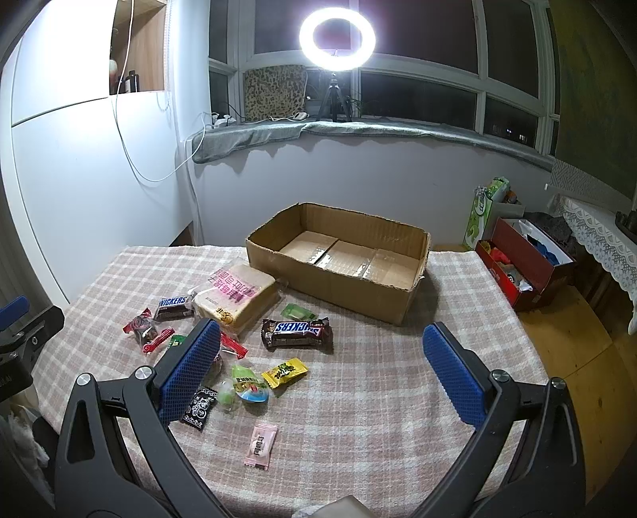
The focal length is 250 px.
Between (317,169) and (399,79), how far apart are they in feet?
3.322

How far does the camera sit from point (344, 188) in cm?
80.5

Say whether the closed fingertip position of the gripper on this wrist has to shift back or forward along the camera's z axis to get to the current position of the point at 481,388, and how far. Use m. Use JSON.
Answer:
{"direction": "back", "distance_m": 0.071}

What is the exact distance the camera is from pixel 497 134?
4.186 ft

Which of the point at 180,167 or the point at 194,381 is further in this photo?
the point at 180,167

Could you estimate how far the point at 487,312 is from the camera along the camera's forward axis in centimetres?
29.9

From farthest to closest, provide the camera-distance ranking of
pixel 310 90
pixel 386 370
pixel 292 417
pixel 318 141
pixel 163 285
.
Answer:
pixel 310 90 > pixel 318 141 > pixel 163 285 > pixel 386 370 > pixel 292 417

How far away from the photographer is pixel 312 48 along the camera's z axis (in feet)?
2.066

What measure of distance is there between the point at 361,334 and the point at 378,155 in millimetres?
631

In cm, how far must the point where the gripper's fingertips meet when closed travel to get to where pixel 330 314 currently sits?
19.8

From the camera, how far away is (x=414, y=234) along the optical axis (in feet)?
1.292

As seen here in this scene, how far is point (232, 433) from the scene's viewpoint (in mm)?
179

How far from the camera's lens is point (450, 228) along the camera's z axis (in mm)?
881

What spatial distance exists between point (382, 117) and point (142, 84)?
1.306 m

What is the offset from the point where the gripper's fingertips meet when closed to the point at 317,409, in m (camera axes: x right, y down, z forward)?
(-0.003, 0.119, 0.078)

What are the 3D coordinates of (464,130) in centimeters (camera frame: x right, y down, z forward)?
(93.3, -78.4, 124.0)

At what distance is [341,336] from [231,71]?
1506mm

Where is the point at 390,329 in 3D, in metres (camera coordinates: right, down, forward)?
(0.090, 0.099, 0.294)

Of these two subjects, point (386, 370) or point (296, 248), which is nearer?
point (386, 370)

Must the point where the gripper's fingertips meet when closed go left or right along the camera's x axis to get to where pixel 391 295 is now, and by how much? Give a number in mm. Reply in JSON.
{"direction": "right", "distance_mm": 82}

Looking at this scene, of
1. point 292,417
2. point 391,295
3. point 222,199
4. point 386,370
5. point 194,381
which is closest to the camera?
point 194,381

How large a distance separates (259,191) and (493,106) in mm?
1677

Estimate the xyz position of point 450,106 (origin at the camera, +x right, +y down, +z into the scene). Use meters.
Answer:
(0.861, -0.955, 1.240)

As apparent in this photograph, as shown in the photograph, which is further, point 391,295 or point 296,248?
point 296,248

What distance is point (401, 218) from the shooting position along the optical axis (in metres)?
0.860

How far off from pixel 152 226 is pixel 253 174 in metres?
0.379

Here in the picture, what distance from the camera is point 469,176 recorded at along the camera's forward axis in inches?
29.72
